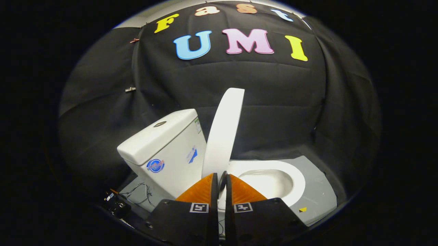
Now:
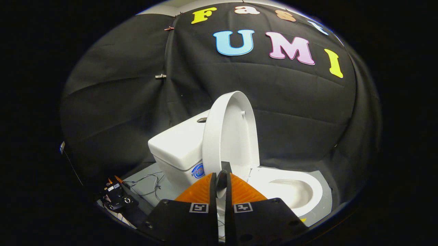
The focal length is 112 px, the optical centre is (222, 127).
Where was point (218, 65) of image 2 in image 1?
[180, 70]
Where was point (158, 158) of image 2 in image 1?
[126, 160]
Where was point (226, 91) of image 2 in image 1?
[191, 94]
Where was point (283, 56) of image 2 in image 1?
[240, 50]
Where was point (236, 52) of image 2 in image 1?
[195, 54]
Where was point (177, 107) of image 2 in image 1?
[150, 117]
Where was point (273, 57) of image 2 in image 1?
[230, 53]
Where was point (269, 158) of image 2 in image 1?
[247, 151]
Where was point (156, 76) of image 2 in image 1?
[126, 89]
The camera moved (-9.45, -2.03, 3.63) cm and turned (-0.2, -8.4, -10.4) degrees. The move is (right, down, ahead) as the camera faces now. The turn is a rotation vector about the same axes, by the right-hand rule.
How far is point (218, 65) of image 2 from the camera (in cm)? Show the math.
Same point in image 1: (180, 70)
Lens distortion: too large to triangulate
Depth ~ 69.9 cm
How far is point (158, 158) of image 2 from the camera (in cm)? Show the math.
Same point in image 1: (126, 160)
Lens distortion: too large to triangulate
Depth ~ 18.4 cm
